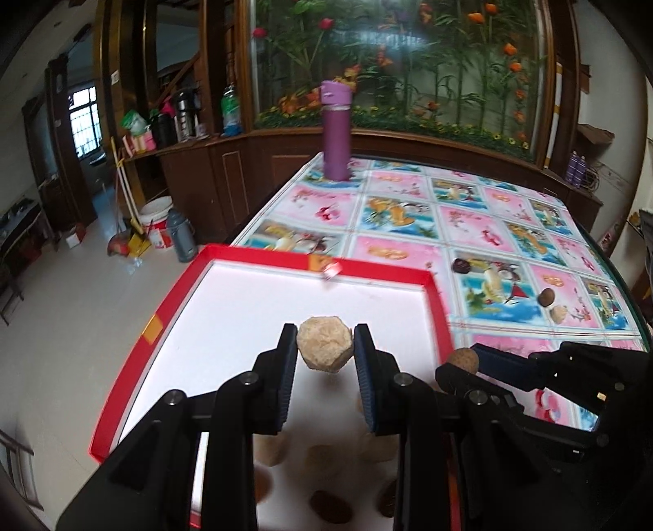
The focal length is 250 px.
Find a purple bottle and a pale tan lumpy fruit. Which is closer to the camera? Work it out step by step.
Purple bottle: pixel (336, 131), depth: about 46.1 cm
Pale tan lumpy fruit: pixel (323, 349), depth: about 10.8 cm
Compare the depths: 10.8 < 46.1
Closer to the camera: pale tan lumpy fruit
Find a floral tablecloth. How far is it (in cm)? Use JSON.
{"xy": [469, 229], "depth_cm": 37.7}
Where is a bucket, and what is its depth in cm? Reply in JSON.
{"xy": [157, 221], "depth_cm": 144.0}
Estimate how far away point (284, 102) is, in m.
1.181
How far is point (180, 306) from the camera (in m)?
0.226
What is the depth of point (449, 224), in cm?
38.9
